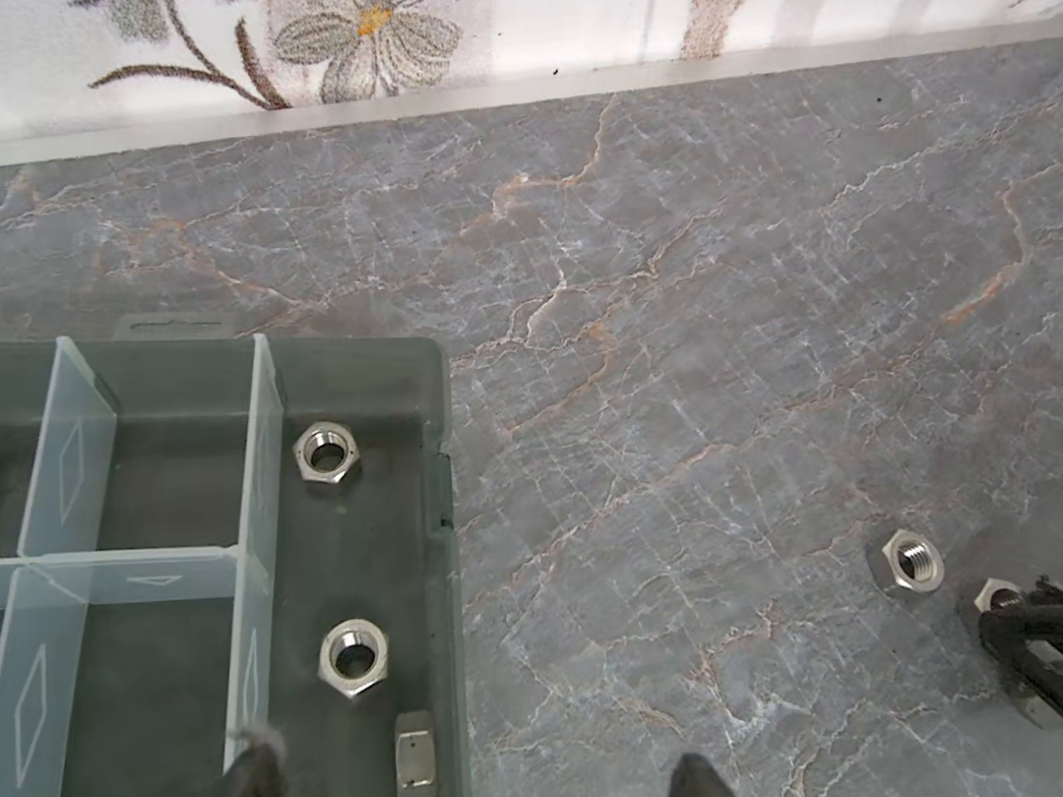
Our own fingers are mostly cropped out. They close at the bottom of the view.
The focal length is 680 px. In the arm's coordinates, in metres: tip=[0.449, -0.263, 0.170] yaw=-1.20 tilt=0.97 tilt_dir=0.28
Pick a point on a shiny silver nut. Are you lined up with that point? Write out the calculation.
Shiny silver nut: pixel (325, 448)
Where the gripper would land if it went straight down: (412, 783)
Gap right in the picture ≈ -0.037 m
Gap up in the picture ≈ 0.111 m
Picture right, in the arm's axes = (cos(yaw), sin(yaw)) = (cos(-1.20), sin(-1.20)) = (0.362, -0.932)
Picture up, in the arm's axes = (-sin(yaw), cos(yaw)) = (0.932, 0.362)
Move = gap right · picture right + gap up · picture up = -0.037 · (0.362, -0.932) + 0.111 · (0.932, 0.362) = (0.090, 0.075) m
New position = tip + move = (0.449, -0.263) + (0.090, 0.075) = (0.539, -0.188) m
Length of the move = √(0.090² + 0.075²) = 0.117 m
Lined up (within 0.02 m)? 0.117 ≥ 0.02, so no
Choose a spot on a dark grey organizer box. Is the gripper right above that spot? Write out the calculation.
Dark grey organizer box: pixel (61, 508)
Where the gripper would land if it went straight down: (412, 783)
Gap right in the picture ≈ -0.116 m
Gap up in the picture ≈ 0.073 m
Picture right, in the arm's axes = (cos(yaw), sin(yaw)) = (cos(-1.20), sin(-1.20)) = (0.362, -0.932)
Picture up, in the arm's axes = (-sin(yaw), cos(yaw)) = (0.932, 0.362)
Move = gap right · picture right + gap up · picture up = -0.116 · (0.362, -0.932) + 0.073 · (0.932, 0.362) = (0.026, 0.135) m
New position = tip + move = (0.449, -0.263) + (0.026, 0.135) = (0.475, -0.128) m
Length of the move = √(0.026² + 0.135²) = 0.137 m
Lined up (within 0.02 m)? 0.137 ≥ 0.02, so no
